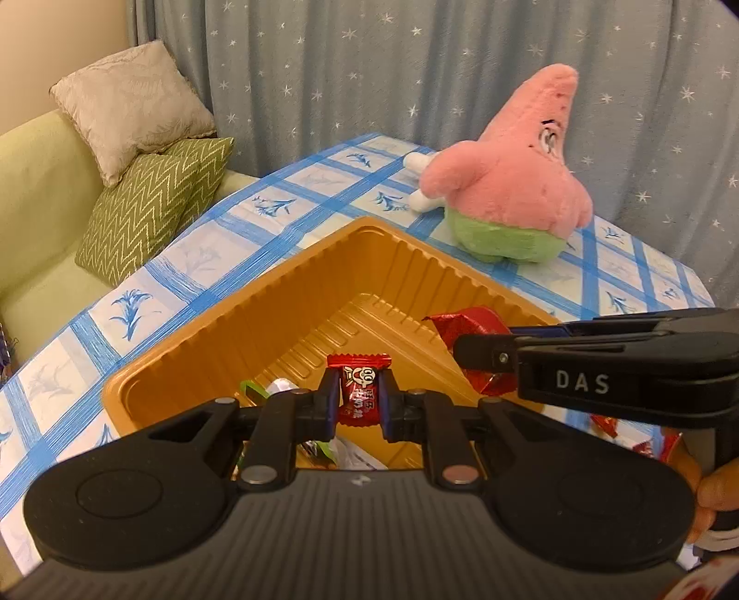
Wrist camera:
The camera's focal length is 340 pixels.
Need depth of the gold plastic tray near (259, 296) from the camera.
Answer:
24.1 cm.
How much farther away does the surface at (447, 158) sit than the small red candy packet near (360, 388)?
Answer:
17.0 cm.
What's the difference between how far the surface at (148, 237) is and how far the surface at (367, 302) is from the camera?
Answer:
35.7 cm.
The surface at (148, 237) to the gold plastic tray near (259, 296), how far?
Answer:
62.4 cm.
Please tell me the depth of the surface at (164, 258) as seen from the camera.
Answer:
34.5 cm.
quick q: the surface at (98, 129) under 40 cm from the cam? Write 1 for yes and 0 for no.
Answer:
0
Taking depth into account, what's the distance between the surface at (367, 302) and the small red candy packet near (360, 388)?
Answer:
18.9 cm.
